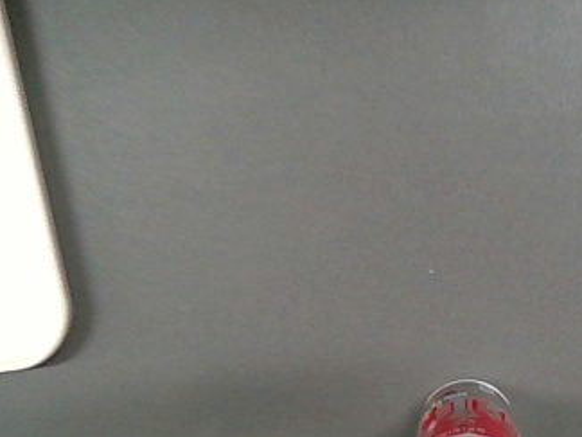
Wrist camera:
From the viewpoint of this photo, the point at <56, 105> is 38.4 centimeters away.
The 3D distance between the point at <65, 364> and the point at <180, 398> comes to 6.5 centimeters.
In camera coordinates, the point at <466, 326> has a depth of 34.9 centimeters.
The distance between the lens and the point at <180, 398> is 38.0 centimeters.
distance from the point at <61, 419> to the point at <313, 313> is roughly 15.2 centimeters
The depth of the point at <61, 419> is 39.3 centimeters.
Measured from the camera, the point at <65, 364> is 39.1 centimeters away.
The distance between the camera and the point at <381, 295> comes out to 35.7 centimeters.
